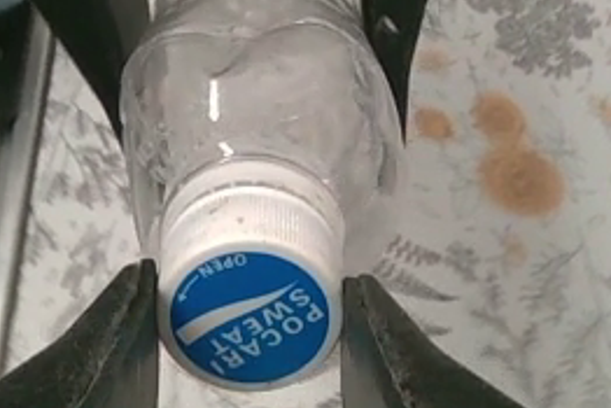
- Please state how far the cap at (253, 229) has to travel left/right, up/down and forward/back, in directions relative to the camera, to get to the bottle at (257, 108). (in mm) Use signs: + is right and down and forward. Return JSON.
- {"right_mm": 0, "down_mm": -20, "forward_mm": 32}
- is the cap at (253, 229) too wide for a gripper opening of 40 millimetres? Return JSON.
- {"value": false}
